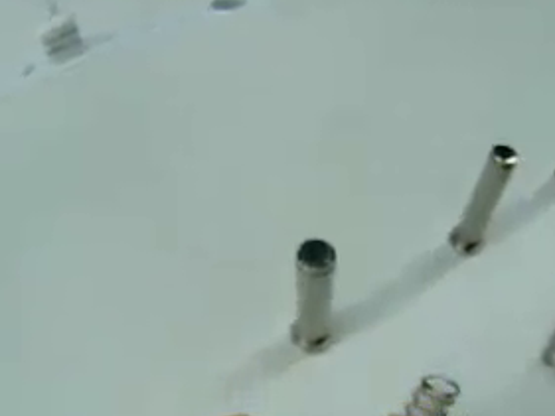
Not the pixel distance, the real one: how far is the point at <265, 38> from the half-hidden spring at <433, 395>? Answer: 297 mm
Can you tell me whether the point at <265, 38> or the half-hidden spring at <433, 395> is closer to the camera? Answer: the half-hidden spring at <433, 395>
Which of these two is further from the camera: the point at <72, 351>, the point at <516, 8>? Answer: the point at <516, 8>
